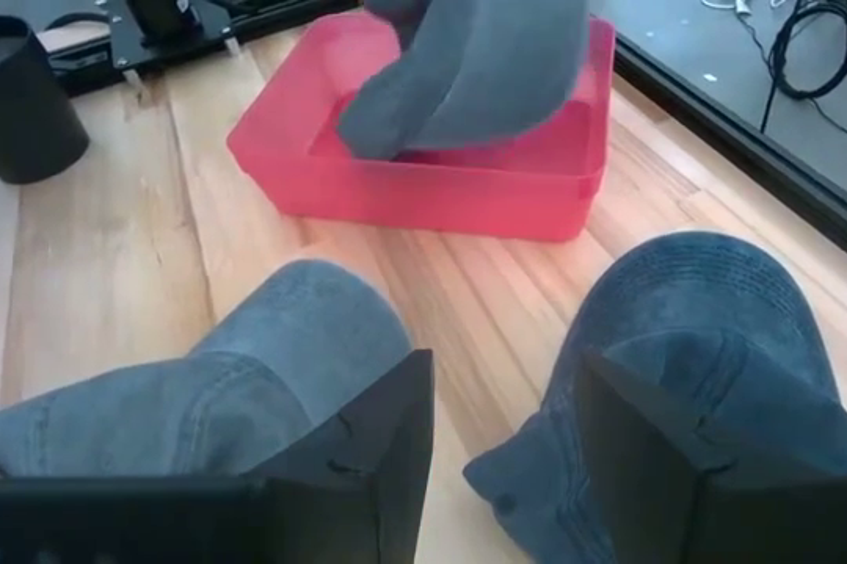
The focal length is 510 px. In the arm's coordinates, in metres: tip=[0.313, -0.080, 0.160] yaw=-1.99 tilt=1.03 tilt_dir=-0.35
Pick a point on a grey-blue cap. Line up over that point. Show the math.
Grey-blue cap: pixel (199, 394)
Where the gripper would land: (519, 534)
Offset right in the picture ≈ -0.145 m
Offset up in the picture ≈ 0.052 m
Picture right, in the arm's axes = (cos(yaw), sin(yaw)) = (cos(-1.99), sin(-1.99)) = (-0.407, -0.913)
Picture up, in the arm's axes = (-sin(yaw), cos(yaw)) = (0.913, -0.407)
Move = offset right * picture right + offset up * picture up = -0.145 * (-0.407, -0.913) + 0.052 * (0.913, -0.407) = (0.106, 0.111) m
Target = tip + move = (0.313, -0.080) + (0.106, 0.111) = (0.419, 0.031) m
Distance to move = sqrt(0.106^2 + 0.111^2) = 0.153 m
Lined up before the move (within 0.02 m)? 0.153 >= 0.02, so no
